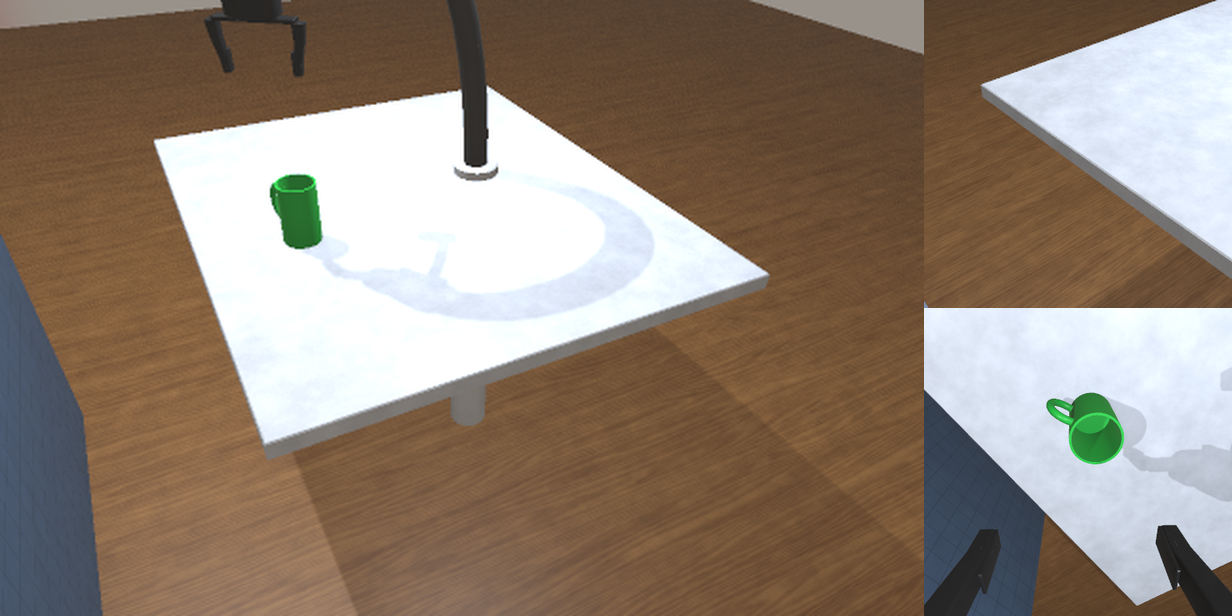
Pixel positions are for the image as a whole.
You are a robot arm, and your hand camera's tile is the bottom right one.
Of the point at (978, 522) and the mug at (1091, 431), the shallower in depth is the mug at (1091, 431).
In this photo, of the point at (927, 398) and the point at (998, 460), the more distant one is the point at (927, 398).
The camera is separated from the point at (1106, 505) by 49.8 centimeters.
In camera coordinates, the point at (1210, 320) has a depth of 37.0 centimeters.
The distance from the camera to the point at (1136, 490) is 48.6 centimeters.
The camera sees the point at (945, 384) at a depth of 39.7 centimeters.
The distance of the mug at (1091, 431) from the point at (1210, 320) is about 21.8 centimeters.
